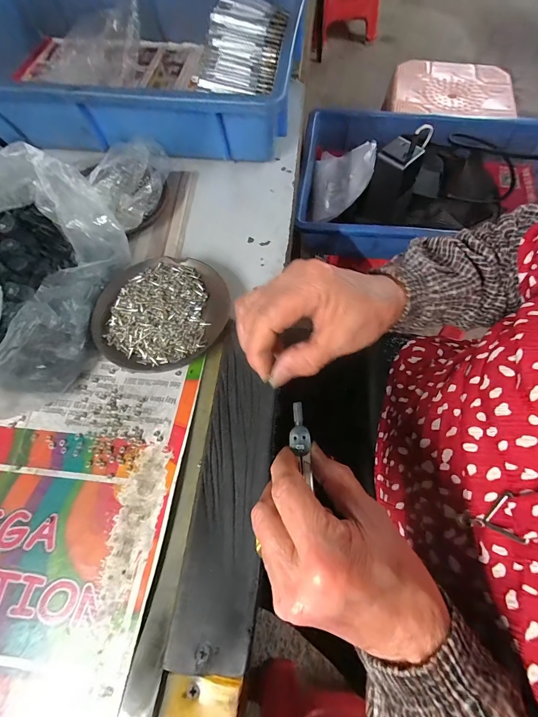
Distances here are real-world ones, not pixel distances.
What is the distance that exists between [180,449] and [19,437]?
128mm

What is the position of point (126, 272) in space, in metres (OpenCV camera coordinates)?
(-0.131, -0.083, 0.309)

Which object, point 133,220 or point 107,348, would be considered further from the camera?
point 133,220

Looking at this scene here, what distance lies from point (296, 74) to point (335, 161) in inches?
5.69

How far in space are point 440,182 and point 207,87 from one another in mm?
407

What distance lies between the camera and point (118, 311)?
0.29 m

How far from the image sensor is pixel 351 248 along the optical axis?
1.578 feet

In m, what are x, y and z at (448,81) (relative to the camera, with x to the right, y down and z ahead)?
(0.440, -0.681, 0.703)

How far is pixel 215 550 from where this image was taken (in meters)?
0.22

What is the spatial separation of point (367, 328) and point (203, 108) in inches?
11.35

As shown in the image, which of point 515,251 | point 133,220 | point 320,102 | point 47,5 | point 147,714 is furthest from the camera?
point 320,102

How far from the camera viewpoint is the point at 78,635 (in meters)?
0.22

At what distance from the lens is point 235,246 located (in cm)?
33.2

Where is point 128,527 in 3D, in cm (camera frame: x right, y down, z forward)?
(-9.5, 11.5, 23.8)

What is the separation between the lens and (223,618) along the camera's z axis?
0.20 meters

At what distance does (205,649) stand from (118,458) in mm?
134

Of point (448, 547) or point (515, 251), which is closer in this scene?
point (448, 547)

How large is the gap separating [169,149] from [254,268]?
198 millimetres

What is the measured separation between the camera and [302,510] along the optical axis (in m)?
0.16

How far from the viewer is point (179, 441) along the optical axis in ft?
0.84

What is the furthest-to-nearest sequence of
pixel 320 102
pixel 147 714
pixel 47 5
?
pixel 320 102 > pixel 47 5 > pixel 147 714

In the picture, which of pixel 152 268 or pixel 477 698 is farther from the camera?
pixel 152 268

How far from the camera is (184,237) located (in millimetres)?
339
